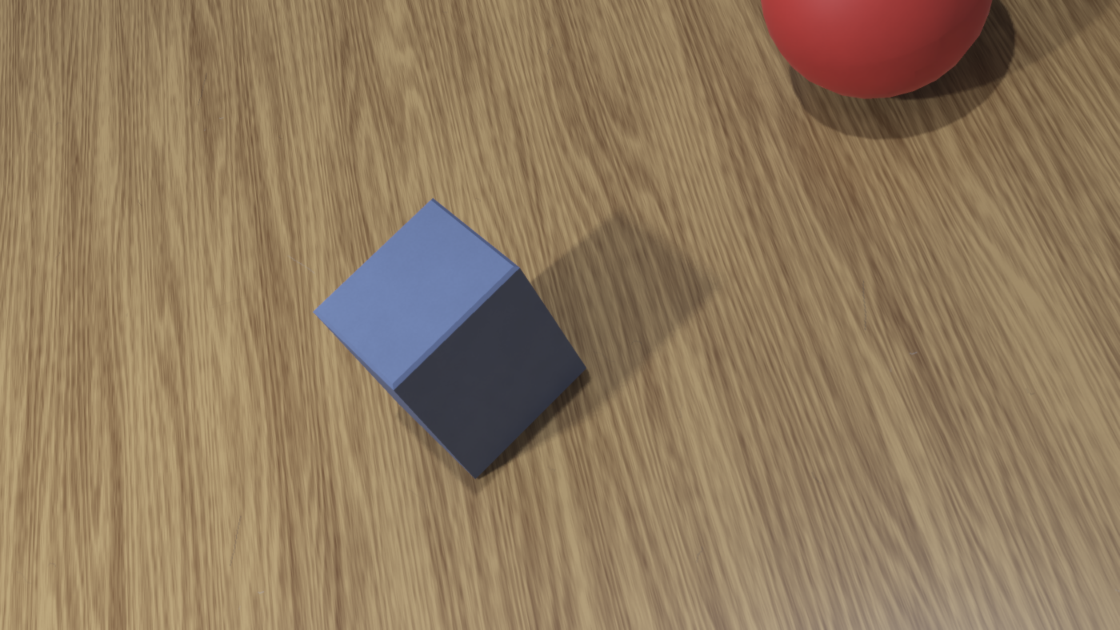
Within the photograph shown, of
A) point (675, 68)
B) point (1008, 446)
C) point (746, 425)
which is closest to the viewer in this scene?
point (1008, 446)

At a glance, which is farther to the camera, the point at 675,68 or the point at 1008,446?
the point at 675,68

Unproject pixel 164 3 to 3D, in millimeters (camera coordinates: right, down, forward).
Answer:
(-206, -162, 720)

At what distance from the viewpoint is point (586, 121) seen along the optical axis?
57.7 cm

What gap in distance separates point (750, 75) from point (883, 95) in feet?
0.225

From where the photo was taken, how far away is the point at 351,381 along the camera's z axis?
0.547m

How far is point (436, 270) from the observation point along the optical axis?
0.466 metres

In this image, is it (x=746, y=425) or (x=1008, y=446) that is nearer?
(x=1008, y=446)

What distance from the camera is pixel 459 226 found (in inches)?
18.60

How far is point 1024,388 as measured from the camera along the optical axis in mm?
450

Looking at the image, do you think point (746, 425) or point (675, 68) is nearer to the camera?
point (746, 425)

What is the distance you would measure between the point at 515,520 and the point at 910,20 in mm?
221

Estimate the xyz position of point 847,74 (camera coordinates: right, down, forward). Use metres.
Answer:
(0.103, -0.086, 0.494)

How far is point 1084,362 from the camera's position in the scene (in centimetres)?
44.8

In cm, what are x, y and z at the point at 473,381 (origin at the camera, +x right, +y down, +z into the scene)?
(-3.0, 2.3, 47.2)

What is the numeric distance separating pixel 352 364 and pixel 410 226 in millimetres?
93

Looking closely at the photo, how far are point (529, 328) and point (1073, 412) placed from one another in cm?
18.0

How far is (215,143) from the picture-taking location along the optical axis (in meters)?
0.649

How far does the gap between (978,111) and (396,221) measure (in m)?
0.238

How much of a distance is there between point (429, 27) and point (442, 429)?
24.0 cm

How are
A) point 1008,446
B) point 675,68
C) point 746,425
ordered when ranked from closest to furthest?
point 1008,446 < point 746,425 < point 675,68

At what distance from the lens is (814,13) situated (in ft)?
1.585

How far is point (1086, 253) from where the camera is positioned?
0.467 metres
